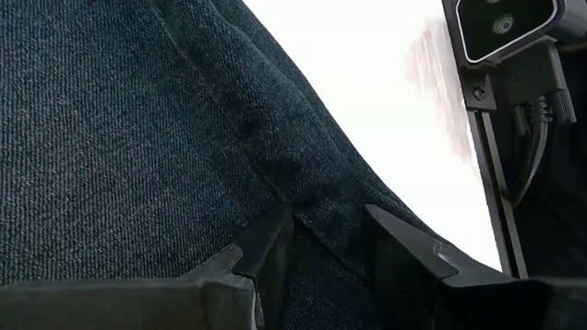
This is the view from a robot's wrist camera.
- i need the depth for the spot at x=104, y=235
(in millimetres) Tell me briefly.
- Relative to the camera, the spot at x=104, y=235 sits at a depth of 85mm.
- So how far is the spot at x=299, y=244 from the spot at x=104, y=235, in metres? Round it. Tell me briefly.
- As the crow flies, the spot at x=299, y=244 to the spot at x=104, y=235 is 0.06m.
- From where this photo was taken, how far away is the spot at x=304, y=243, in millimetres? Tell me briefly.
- The spot at x=304, y=243 has a depth from the camera of 103mm.
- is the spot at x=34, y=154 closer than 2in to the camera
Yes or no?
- No.
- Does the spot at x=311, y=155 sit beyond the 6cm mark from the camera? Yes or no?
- Yes.
